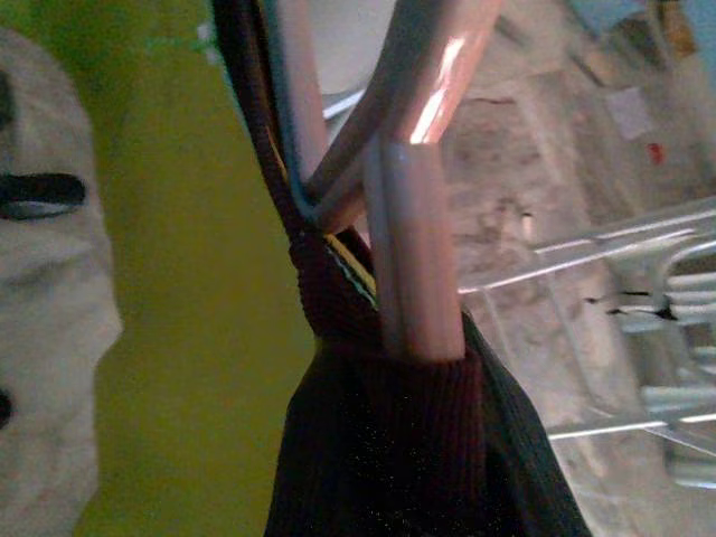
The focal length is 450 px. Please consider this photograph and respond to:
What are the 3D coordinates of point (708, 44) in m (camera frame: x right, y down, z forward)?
(0.285, -0.177, 0.365)

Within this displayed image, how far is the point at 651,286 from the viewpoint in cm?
83.6

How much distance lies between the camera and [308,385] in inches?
2.62

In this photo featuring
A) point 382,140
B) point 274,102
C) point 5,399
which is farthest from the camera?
point 5,399

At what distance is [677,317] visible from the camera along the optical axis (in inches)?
32.02

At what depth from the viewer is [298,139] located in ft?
0.30

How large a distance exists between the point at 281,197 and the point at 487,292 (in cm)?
91.7

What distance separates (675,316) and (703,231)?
165 millimetres

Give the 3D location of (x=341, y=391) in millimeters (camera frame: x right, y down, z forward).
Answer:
(-2, 18, 63)

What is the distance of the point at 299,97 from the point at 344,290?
0.05 m

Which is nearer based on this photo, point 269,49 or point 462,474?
point 462,474

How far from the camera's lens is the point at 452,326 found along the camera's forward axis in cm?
6.0

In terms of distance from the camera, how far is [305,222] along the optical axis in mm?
83

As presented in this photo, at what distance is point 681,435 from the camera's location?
0.83m

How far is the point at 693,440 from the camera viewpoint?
82.1 cm

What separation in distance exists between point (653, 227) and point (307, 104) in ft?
2.72

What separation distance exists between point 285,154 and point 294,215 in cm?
1.5

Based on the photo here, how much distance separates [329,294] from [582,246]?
0.96m

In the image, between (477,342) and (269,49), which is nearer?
(477,342)

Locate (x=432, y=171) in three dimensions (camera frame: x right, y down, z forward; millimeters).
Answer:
(9, -11, 57)

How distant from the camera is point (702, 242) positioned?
77.7 centimetres

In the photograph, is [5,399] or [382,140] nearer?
[382,140]

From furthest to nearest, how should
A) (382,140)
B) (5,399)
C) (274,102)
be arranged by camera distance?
(5,399) > (274,102) > (382,140)
